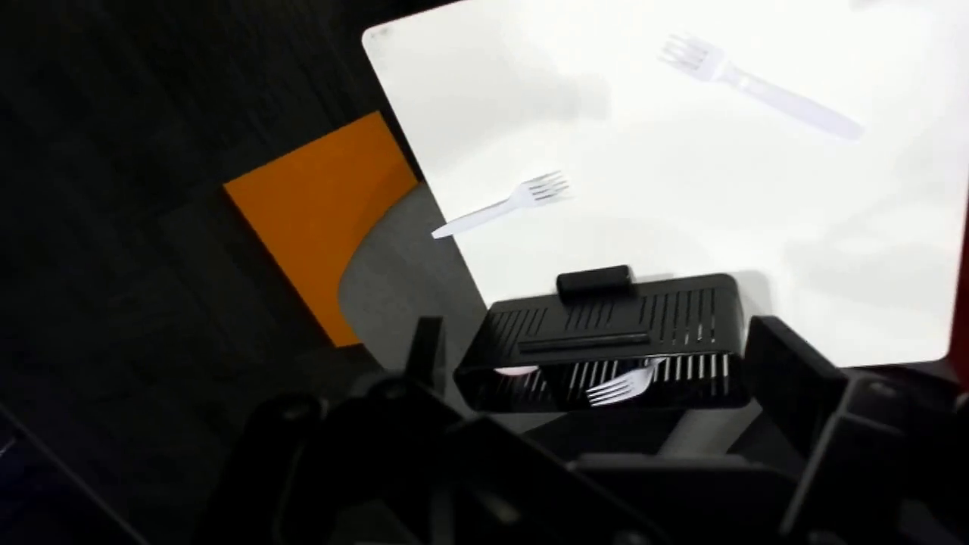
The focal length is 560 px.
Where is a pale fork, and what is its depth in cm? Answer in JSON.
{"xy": [617, 390], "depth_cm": 46.2}
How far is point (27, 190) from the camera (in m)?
1.84
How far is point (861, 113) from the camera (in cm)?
40.9
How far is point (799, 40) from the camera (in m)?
0.39
